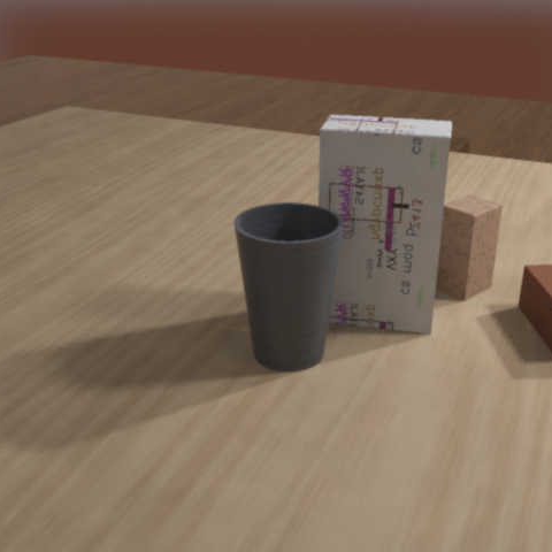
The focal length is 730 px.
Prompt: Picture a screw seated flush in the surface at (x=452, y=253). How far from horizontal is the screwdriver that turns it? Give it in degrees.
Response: 0 degrees

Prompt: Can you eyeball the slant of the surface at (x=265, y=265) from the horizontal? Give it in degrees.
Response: 84 degrees

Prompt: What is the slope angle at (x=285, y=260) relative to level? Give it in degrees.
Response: 84 degrees

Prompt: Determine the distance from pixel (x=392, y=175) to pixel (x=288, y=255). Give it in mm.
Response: 99 millimetres

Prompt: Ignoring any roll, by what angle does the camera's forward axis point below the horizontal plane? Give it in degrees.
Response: 26 degrees

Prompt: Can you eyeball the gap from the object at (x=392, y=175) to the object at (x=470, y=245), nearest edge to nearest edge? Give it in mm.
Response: 27 millimetres

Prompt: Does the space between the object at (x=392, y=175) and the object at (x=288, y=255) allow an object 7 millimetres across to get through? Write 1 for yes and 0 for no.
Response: 1

